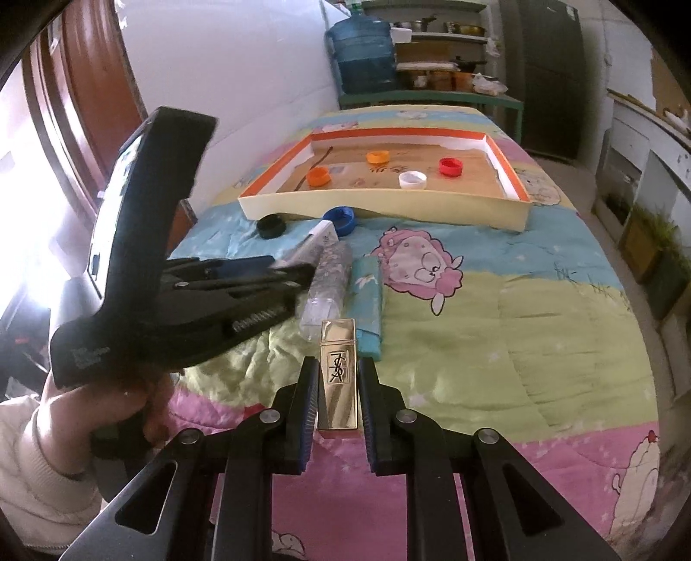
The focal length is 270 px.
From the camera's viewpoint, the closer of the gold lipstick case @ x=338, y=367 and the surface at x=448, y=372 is the gold lipstick case @ x=338, y=367.
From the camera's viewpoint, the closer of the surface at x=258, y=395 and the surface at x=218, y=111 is the surface at x=258, y=395.
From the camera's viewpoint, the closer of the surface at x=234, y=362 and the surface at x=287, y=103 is the surface at x=234, y=362.
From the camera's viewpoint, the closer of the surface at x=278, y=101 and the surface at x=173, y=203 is the surface at x=173, y=203.
